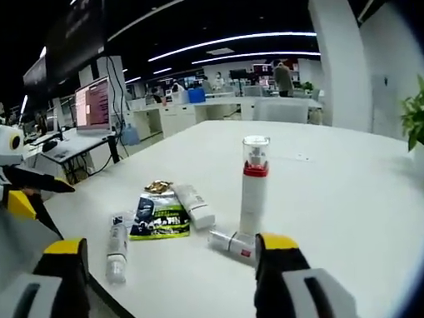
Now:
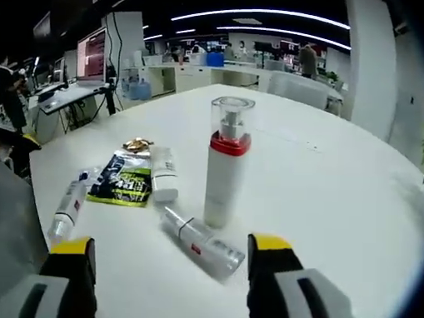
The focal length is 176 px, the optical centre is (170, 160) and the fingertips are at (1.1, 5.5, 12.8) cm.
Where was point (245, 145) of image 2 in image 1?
[267, 168]
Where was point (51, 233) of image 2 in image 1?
[109, 273]
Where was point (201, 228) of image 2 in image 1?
[244, 237]
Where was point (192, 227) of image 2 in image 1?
[237, 239]
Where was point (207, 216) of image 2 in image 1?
[243, 228]
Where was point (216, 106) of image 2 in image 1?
[246, 144]
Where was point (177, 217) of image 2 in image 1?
[221, 236]
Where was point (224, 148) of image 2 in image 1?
[254, 173]
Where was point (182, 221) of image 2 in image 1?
[226, 237]
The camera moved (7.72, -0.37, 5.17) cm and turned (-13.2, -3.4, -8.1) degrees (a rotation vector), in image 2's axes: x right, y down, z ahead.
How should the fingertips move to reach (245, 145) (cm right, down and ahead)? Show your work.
Match in image 1: (267, 168)
Lens distortion: too large to triangulate
Depth ≈ 16.1 cm
Right of the camera ≈ 7.3 cm
Down from the camera ≈ -1.5 cm
From the fingertips = (right, down, depth) − fingertips = (7.3, -1.5, 16.1) − (1.1, 5.5, 12.8) = (6.2, -7.0, 3.3) cm
Between the fingers? no
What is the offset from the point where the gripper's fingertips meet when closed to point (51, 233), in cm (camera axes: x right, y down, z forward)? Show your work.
Match in image 1: (109, 273)
Lens distortion: too large to triangulate
Depth ≈ 19.9 cm
Right of the camera ≈ -17.8 cm
Down from the camera ≈ 10.8 cm
From the fingertips = (right, down, depth) − fingertips = (-17.8, 10.8, 19.9) − (1.1, 5.5, 12.8) = (-18.9, 5.3, 7.1) cm
Between the fingers? no
